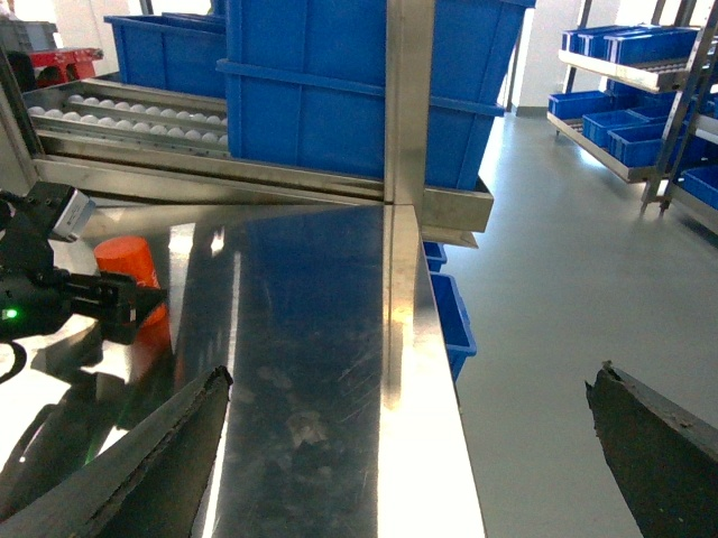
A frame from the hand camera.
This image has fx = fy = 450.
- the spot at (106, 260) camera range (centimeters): 40.8
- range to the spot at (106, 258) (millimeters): 409
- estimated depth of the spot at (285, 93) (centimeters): 74.9
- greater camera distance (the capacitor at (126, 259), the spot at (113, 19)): spot at (113, 19)
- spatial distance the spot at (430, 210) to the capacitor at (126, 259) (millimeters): 526
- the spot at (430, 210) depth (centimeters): 80.5
